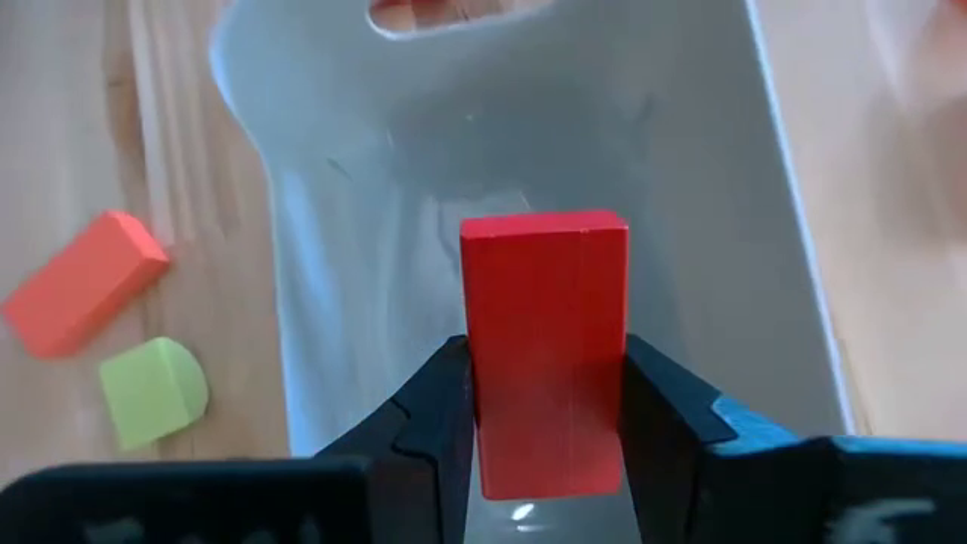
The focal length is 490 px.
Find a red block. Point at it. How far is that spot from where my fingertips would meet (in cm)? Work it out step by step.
Where the fingertips would meet: at (539, 357), depth ≈ 10.9 cm
Red block: at (546, 340), depth ≈ 9.0 cm
Ahead = object depth − fingertip depth = 9.0 − 10.9 = -1.9 cm
Right of the fingertips ≈ -0.1 cm
Down from the fingertips ≈ -0.6 cm
Distance = √(ahead² + right² + down²) = √((-1.9)² + (-0.1)² + (-0.6)²) = 2.0 cm
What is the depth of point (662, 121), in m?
0.191
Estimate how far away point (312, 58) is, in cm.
15.2
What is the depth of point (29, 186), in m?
0.221
